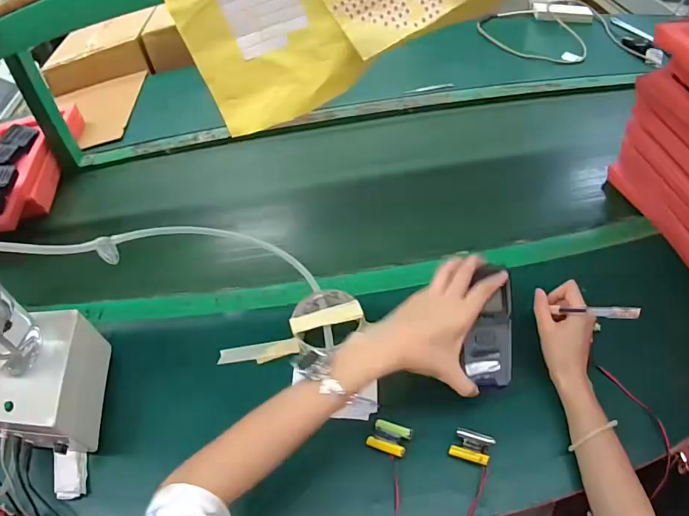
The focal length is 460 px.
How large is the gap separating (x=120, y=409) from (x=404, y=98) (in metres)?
0.708

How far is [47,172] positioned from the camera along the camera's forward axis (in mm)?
743

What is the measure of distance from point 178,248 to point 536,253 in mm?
1239

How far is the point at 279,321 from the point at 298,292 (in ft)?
0.162

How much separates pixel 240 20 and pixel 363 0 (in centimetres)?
10.1

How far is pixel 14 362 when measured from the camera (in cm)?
43.6

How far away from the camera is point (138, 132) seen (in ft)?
2.850

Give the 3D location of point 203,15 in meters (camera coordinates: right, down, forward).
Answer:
(-0.113, -0.192, 0.315)

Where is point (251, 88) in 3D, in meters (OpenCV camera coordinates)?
(-0.082, -0.148, 0.375)

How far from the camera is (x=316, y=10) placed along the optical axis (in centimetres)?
32.4

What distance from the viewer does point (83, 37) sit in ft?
3.063

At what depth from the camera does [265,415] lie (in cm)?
35.5

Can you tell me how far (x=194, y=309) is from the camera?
1.957ft

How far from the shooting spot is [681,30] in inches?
13.92

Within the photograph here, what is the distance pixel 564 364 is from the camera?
438mm

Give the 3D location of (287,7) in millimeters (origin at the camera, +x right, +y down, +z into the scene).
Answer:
(-45, -196, 318)

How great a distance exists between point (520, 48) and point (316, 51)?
751 mm
